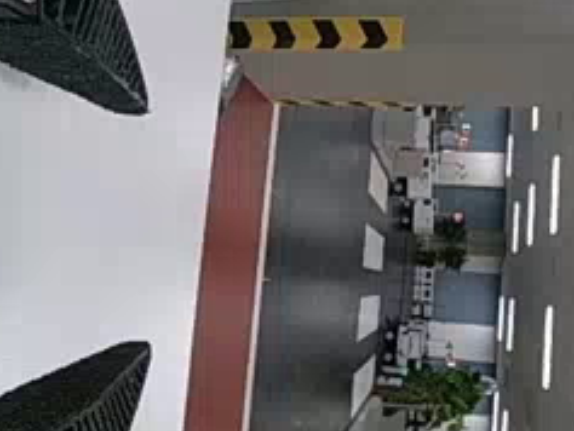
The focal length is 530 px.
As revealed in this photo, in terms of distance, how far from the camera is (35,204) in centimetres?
31.2

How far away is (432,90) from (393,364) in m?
7.50

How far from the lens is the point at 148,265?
0.42m

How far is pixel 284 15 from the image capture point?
2154 millimetres

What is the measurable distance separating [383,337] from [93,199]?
914.4 cm

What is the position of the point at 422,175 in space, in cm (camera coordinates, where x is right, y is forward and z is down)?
(237.1, 896.8, -69.6)

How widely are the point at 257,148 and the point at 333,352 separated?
282.7 cm

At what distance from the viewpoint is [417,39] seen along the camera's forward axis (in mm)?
2024

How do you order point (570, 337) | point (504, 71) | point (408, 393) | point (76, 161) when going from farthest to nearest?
point (408, 393) > point (570, 337) > point (504, 71) > point (76, 161)

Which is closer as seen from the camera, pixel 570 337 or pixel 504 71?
pixel 504 71

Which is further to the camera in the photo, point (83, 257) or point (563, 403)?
point (563, 403)

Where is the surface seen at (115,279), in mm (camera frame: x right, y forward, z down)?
(-119, 384, 45)

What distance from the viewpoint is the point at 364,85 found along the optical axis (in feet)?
8.36

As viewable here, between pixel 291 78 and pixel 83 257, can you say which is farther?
pixel 291 78

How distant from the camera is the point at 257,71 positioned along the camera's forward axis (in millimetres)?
2567

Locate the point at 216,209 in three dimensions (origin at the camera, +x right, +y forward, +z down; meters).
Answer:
(-0.321, 2.535, -0.028)

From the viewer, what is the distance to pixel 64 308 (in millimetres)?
338

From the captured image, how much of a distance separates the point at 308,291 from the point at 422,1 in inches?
104.30

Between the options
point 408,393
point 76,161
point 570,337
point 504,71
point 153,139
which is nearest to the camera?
point 76,161

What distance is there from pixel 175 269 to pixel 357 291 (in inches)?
235.77

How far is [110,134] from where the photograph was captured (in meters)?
0.37

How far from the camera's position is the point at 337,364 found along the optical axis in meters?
5.36

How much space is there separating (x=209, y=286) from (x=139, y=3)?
7.179 ft
